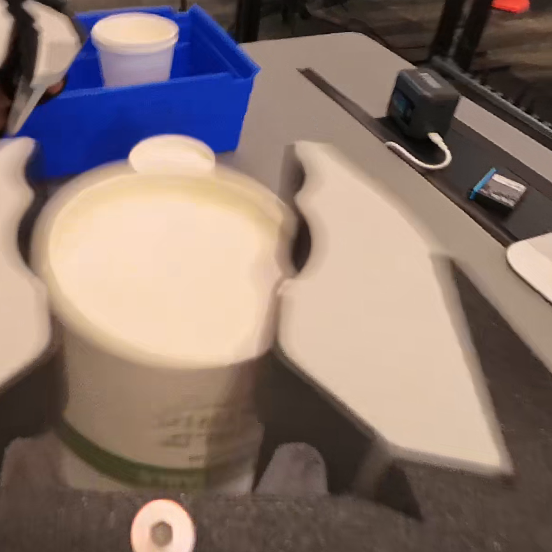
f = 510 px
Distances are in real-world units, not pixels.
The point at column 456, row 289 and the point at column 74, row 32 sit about 228 millimeters from each other.
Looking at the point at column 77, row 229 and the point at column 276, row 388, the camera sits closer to the point at column 276, row 388.
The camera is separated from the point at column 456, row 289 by 93 millimeters.
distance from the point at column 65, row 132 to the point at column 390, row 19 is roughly 3148 millimeters
